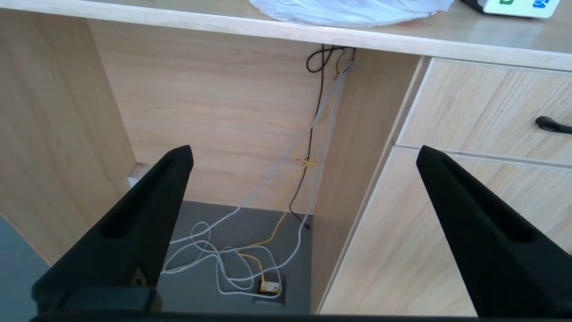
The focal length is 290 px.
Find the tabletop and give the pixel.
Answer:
(134, 11)

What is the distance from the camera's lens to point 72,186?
0.84 metres

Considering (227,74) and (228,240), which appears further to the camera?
(228,240)

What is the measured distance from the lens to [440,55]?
0.32m

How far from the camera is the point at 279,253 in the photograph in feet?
3.72

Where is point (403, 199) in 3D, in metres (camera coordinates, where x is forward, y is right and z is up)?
(0.474, 0.189, -0.056)

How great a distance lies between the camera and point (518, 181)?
0.42m

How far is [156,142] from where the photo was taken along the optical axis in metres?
1.08

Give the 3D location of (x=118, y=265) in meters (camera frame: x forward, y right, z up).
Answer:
(0.071, -0.039, -0.024)

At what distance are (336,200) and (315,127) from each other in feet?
0.97

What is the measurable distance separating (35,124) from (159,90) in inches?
13.08

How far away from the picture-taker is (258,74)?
869mm

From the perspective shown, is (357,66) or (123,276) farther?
(357,66)

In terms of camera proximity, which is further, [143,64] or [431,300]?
[143,64]

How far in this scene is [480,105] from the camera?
0.35m

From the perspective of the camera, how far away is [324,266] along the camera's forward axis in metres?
0.81

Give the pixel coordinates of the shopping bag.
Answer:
[348, 9]

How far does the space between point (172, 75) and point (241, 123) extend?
254 mm

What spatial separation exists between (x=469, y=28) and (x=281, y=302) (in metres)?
0.95
